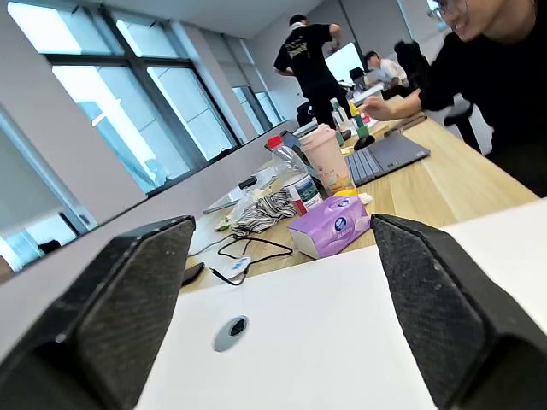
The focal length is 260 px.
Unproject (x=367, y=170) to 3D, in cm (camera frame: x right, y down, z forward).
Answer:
(26.1, -12.8, 75.3)

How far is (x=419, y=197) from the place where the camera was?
19.76 inches

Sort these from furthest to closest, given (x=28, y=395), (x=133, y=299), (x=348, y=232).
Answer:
(x=348, y=232), (x=133, y=299), (x=28, y=395)

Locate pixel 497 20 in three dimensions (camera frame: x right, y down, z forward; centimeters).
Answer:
(53.8, -47.6, 61.9)

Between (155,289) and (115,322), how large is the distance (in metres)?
0.015

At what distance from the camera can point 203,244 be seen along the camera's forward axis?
0.916 m

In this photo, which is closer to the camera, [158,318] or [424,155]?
[158,318]

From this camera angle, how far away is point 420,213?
1.498ft

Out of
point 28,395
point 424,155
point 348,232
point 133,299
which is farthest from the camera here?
point 424,155

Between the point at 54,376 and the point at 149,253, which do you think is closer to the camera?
the point at 54,376

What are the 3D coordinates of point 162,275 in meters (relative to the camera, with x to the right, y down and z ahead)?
(-0.034, 0.018, 0.077)

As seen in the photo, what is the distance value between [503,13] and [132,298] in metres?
0.940

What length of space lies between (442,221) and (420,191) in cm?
13.0

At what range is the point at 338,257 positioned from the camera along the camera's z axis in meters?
0.427

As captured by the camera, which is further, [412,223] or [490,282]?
[412,223]

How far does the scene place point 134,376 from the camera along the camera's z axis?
0.063m

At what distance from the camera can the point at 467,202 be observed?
41.6cm

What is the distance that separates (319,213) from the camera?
1.601 feet

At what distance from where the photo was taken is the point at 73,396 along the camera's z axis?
0.166 ft

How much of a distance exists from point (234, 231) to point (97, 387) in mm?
812

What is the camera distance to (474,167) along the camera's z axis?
495mm

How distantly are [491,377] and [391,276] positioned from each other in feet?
0.127
